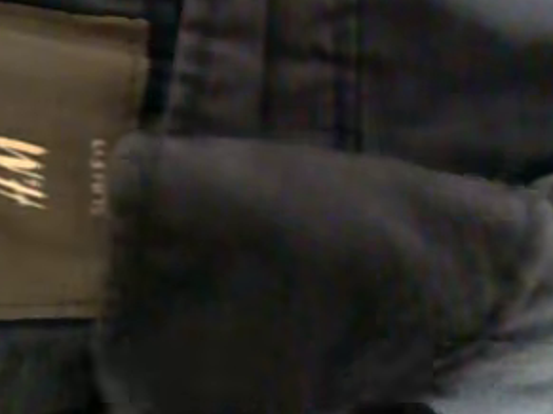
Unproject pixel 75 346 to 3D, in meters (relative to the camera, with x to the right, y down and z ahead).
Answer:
(-0.028, 0.020, 0.086)

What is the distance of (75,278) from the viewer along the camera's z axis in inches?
3.33

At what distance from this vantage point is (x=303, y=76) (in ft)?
0.295

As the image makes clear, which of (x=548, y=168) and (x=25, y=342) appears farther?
(x=548, y=168)

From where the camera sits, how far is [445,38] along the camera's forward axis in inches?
3.76

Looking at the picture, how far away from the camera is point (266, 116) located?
3.53 inches

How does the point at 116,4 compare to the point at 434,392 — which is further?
the point at 434,392

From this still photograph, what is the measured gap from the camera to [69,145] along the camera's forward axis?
0.267 ft

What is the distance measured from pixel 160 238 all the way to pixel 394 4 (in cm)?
4.9

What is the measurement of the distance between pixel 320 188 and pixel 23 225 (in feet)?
0.137

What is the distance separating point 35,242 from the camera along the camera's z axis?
82 mm

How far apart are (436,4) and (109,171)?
55mm

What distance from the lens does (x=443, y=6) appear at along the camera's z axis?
94 millimetres

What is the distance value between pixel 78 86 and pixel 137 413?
0.047 metres

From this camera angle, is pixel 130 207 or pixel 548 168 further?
pixel 548 168

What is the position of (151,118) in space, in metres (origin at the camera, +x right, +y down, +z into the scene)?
(-0.017, -0.012, 0.084)

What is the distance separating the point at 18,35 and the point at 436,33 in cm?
6.0

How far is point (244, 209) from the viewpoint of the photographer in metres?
0.088

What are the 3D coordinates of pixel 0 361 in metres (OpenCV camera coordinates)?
(-0.038, 0.021, 0.084)

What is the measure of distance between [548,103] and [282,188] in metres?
0.048

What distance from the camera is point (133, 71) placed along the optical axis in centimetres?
8.3
